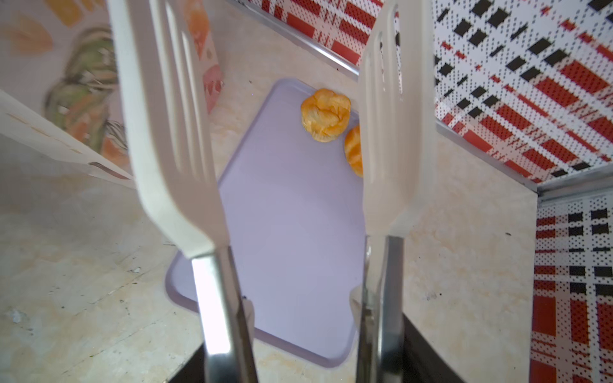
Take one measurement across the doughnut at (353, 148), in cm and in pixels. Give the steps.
Actual size ≈ 7.2 cm
Edge pixels: (351, 129), (354, 172)
Apparent size = √((354 − 351)² + (172 − 129)²) = 43 px
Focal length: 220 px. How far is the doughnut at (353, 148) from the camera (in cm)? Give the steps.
Depth = focal length × actual size ÷ apparent size = 220 × 7.2 ÷ 43 = 36.8 cm
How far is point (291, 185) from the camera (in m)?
0.351
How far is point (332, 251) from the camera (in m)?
0.335
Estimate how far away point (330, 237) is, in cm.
34.0
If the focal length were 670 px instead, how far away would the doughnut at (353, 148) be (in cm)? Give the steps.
Depth = focal length × actual size ÷ apparent size = 670 × 7.2 ÷ 43 = 112.2 cm
